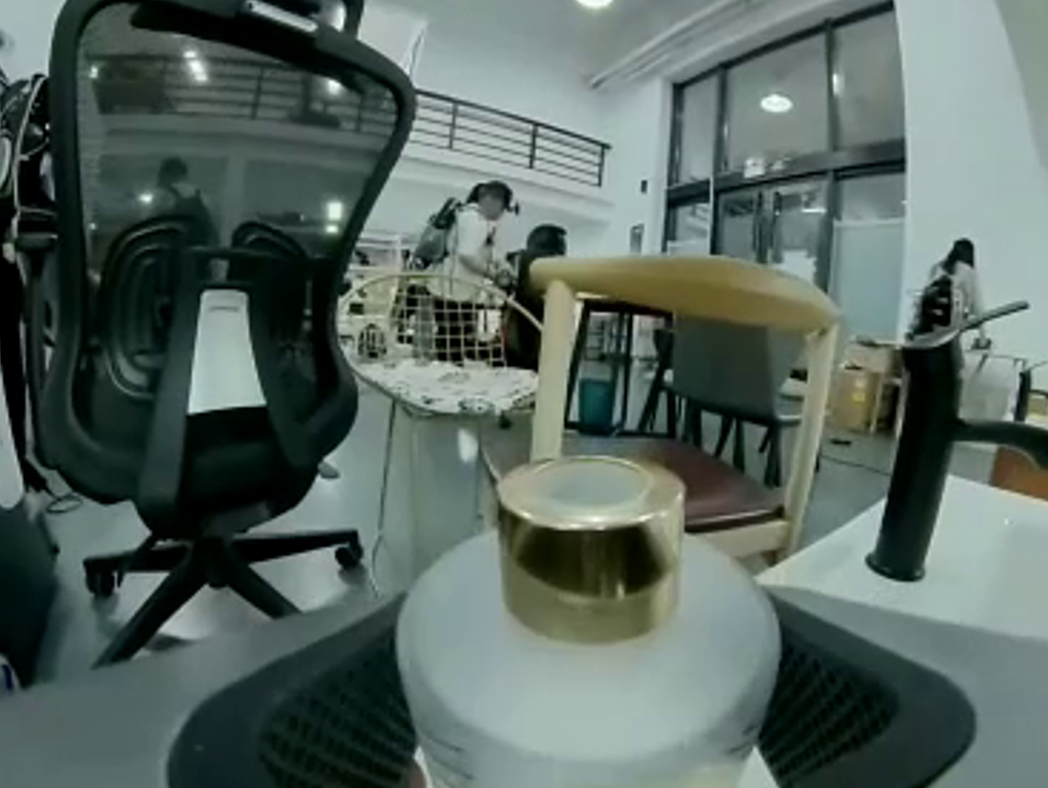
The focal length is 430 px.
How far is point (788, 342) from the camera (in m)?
1.126
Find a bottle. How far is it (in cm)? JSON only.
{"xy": [588, 663], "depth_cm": 5.6}
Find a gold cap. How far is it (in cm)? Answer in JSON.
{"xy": [588, 531], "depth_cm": 5.4}
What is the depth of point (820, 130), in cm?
403.4
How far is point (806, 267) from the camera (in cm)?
435.6
